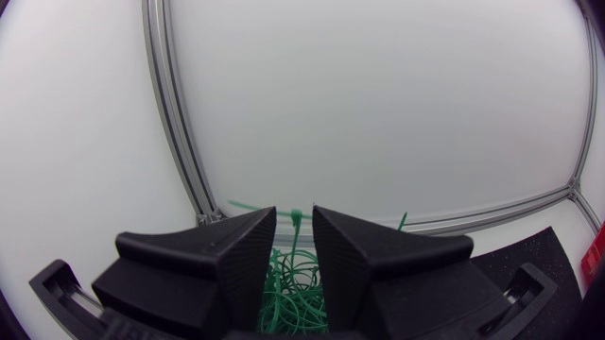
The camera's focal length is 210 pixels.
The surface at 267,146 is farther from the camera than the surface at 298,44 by 9.3 cm.
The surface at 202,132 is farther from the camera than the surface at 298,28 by 11.3 cm.
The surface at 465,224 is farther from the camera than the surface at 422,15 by 11.8 cm.
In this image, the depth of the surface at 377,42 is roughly 28.3 cm.
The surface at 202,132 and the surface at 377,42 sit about 36.2 cm from each other.
